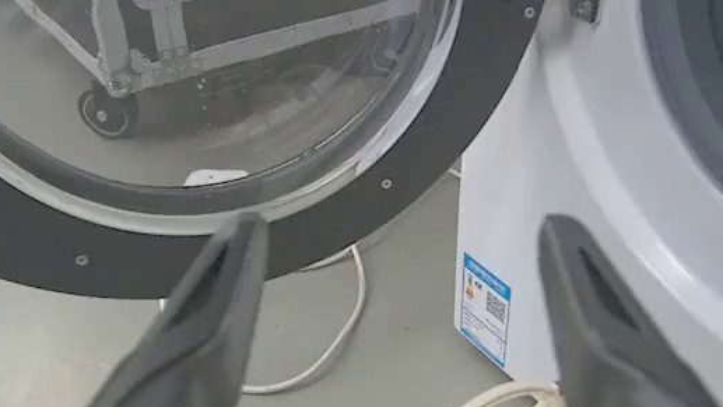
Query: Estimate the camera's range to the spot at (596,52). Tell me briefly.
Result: I'd estimate 49.1 cm.
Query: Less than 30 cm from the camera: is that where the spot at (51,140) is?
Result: Nope.
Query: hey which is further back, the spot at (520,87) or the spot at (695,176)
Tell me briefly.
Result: That would be the spot at (520,87).
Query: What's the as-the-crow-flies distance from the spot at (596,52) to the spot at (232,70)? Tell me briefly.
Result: About 26.9 cm, straight-line.
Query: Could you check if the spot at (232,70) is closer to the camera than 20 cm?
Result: Nope.
